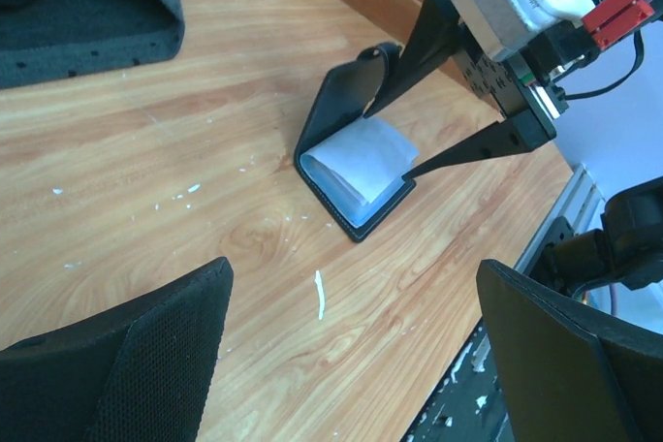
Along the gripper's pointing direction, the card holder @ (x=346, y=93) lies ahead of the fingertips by 17 cm.
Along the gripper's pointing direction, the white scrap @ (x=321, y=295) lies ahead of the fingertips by 6 cm.
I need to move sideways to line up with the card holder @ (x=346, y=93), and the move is 1 cm to the left.
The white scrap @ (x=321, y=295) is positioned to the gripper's left.
